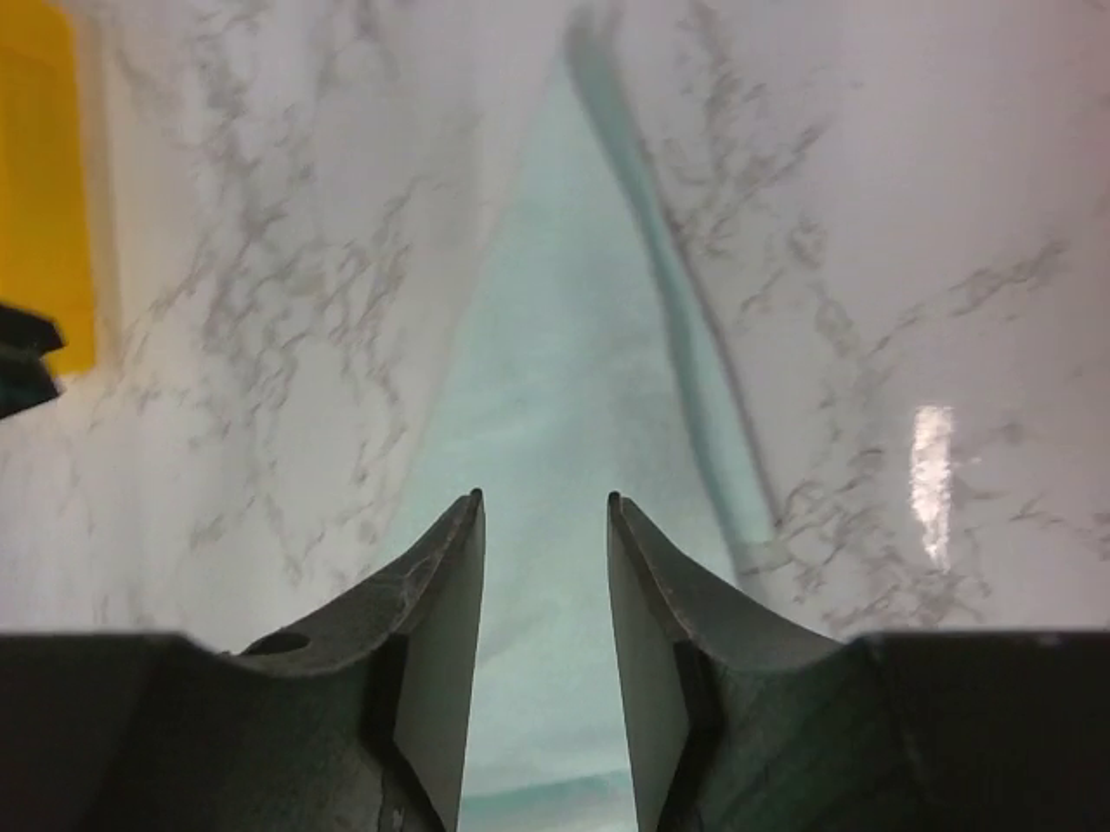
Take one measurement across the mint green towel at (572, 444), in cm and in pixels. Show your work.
True size ≈ 16.1 cm
Opposite edges: (440, 399), (768, 512)
Size in the image = √((768 - 440)² + (512 - 399)²) = 347 px
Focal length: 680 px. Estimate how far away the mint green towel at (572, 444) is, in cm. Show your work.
Depth = focal length × true size / size in the image = 680 × 16.1 / 347 = 31.6 cm
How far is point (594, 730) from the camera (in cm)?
32.2
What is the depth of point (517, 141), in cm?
30.3
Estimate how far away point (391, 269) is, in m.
0.338
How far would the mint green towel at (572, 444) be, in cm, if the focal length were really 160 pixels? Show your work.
Depth = focal length × true size / size in the image = 160 × 16.1 / 347 = 7.4 cm
